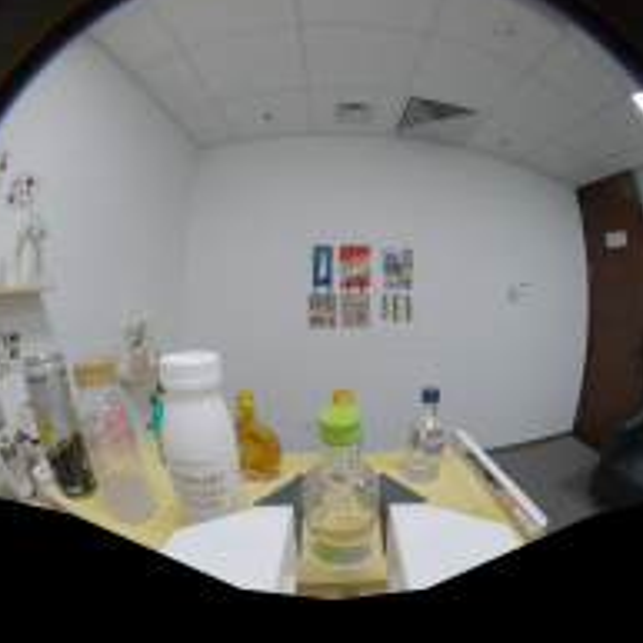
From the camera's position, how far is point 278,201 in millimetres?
1936

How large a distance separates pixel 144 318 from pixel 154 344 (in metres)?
0.398

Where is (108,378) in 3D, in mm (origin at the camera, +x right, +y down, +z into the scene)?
(-157, 39, 168)

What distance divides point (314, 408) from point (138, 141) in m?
2.116

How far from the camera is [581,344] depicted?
191.8cm

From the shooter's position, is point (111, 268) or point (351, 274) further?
point (351, 274)

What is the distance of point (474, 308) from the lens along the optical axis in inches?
76.19

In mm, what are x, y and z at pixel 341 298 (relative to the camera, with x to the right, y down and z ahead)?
(133, -158, 1955)

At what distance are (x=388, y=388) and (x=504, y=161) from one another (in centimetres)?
220.2

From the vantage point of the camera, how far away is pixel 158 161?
1.421 m

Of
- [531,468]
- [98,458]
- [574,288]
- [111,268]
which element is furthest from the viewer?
[574,288]

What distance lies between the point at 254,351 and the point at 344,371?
0.639 metres

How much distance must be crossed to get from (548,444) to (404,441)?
1551mm

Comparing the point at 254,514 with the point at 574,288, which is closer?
the point at 254,514

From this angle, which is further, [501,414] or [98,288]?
[501,414]

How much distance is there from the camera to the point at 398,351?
6.438 feet

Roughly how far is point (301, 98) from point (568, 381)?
3177mm

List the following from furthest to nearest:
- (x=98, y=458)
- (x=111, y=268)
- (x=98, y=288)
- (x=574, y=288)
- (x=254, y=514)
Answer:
(x=574, y=288)
(x=111, y=268)
(x=98, y=288)
(x=98, y=458)
(x=254, y=514)

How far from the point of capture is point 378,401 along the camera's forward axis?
1.982 metres

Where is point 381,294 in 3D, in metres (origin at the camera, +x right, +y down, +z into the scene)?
(0.405, -0.184, 1.948)

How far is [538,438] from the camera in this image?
6.468 feet

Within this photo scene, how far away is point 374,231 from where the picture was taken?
192.8 centimetres

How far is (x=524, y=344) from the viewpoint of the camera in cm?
193.7
